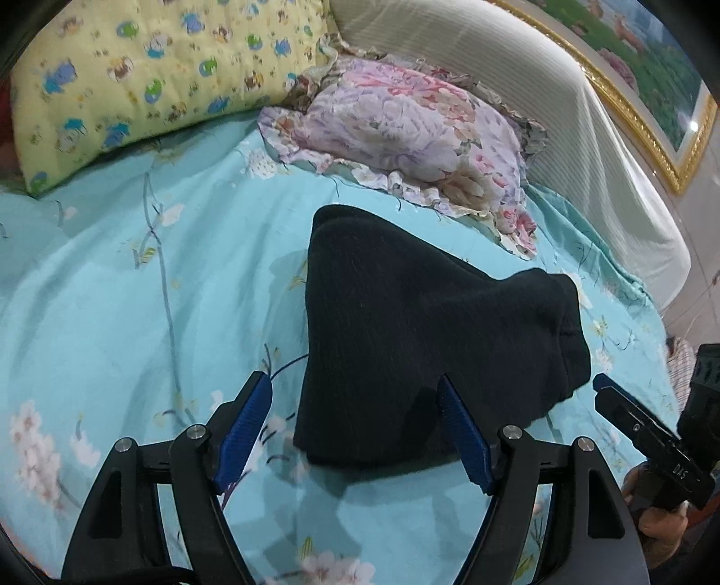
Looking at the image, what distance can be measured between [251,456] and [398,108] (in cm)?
43.1

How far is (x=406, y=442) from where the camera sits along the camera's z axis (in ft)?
0.363

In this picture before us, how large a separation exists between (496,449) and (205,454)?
0.275ft

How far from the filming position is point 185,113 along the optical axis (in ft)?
0.711

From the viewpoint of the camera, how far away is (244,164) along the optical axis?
25.4cm

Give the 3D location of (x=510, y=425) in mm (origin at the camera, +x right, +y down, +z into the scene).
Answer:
(50, 39, 72)

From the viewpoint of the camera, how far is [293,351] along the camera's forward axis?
6.97 inches

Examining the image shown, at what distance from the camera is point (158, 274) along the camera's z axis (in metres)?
0.154

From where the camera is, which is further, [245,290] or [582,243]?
[582,243]

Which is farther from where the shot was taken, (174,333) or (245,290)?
(245,290)

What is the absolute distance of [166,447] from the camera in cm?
6.4

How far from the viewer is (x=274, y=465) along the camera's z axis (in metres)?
0.129

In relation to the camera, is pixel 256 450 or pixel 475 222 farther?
pixel 475 222

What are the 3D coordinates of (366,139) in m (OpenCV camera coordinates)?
(0.018, -0.220, 0.328)

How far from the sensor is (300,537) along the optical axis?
106mm

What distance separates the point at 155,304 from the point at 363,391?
13.9 cm

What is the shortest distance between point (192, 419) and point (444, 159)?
402mm
